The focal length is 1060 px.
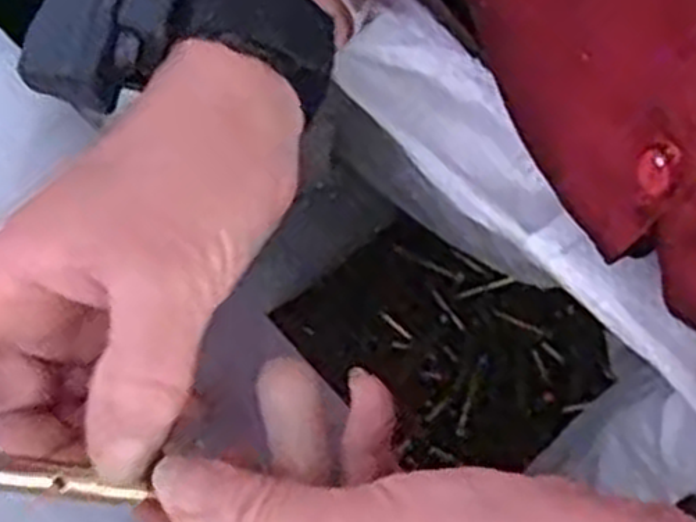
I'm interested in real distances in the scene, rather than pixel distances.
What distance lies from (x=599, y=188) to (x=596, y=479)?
15.4cm

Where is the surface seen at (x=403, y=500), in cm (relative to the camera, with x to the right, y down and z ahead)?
(1.4, 6.2, 27.4)

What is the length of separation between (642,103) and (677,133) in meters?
0.013

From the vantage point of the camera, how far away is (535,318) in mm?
678

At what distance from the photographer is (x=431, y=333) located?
67.3 cm

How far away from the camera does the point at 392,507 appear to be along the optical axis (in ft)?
0.898

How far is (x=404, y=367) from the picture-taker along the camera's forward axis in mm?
667

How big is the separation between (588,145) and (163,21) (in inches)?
5.20

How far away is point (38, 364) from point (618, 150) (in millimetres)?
182

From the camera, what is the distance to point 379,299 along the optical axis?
674mm

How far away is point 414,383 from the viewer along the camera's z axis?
2.182 ft

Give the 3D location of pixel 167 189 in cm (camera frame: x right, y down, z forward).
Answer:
(-5.1, -2.0, 29.6)

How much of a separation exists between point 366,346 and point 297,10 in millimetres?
374

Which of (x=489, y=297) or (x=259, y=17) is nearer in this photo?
(x=259, y=17)

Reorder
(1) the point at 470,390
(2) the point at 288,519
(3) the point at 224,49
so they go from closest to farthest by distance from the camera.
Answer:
(2) the point at 288,519 < (3) the point at 224,49 < (1) the point at 470,390

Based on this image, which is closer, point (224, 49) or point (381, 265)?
point (224, 49)

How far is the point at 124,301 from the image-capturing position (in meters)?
0.281

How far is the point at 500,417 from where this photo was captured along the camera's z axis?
0.661 meters

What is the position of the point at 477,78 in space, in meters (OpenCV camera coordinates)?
(0.045, -0.063, 0.365)

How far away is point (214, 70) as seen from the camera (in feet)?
1.025

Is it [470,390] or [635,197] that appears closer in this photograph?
[635,197]

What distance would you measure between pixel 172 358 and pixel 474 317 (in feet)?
1.365

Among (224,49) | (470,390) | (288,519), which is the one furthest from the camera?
(470,390)
